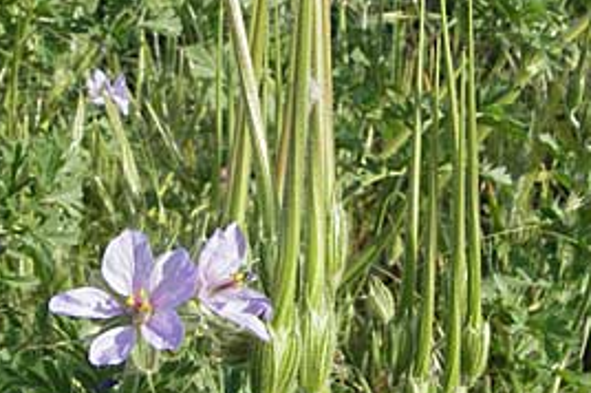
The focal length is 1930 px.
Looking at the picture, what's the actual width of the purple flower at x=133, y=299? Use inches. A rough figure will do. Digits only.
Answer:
1
